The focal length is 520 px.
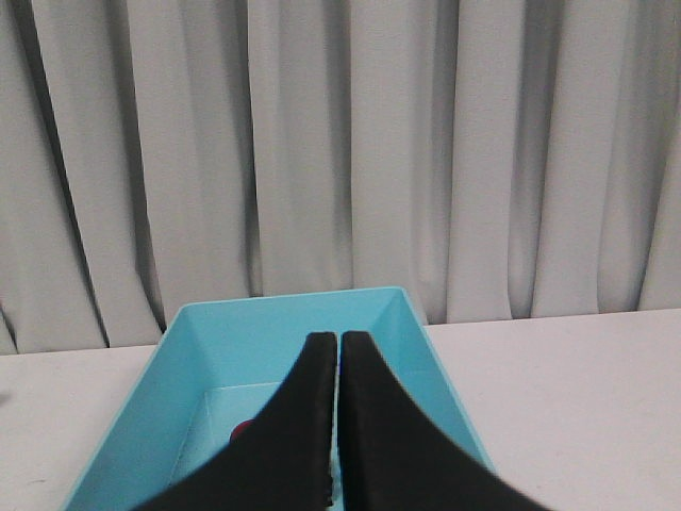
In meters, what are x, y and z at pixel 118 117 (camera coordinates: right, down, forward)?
(-0.243, -0.140, 0.588)

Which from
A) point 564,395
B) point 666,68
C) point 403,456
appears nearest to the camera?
point 403,456

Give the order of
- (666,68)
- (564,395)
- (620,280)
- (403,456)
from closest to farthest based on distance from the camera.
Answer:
(403,456)
(564,395)
(666,68)
(620,280)

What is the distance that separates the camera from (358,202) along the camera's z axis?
0.622 meters

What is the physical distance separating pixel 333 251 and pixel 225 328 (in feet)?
0.585

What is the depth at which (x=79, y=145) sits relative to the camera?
0.575 metres

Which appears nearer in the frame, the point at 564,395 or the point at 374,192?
the point at 564,395

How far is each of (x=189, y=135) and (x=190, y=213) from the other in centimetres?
8.9

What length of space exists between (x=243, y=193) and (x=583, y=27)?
16.17 inches

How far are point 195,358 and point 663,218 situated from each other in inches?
22.43

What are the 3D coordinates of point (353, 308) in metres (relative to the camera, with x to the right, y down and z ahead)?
(0.018, 0.069, 0.555)

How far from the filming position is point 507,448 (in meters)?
0.467

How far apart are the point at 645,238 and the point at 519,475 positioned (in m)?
0.396

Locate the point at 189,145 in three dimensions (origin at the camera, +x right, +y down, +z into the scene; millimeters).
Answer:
(-163, -108, 581)

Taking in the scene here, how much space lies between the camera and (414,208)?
24.57 inches

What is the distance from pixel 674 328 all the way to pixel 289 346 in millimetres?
485

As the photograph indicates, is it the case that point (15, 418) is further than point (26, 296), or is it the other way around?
point (26, 296)

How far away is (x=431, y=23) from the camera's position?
567 mm

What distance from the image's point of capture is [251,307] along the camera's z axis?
544mm

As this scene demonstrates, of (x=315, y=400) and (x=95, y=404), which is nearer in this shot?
(x=315, y=400)

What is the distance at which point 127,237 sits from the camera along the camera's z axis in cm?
62.3

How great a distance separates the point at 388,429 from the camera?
0.248ft

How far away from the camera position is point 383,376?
0.092 meters
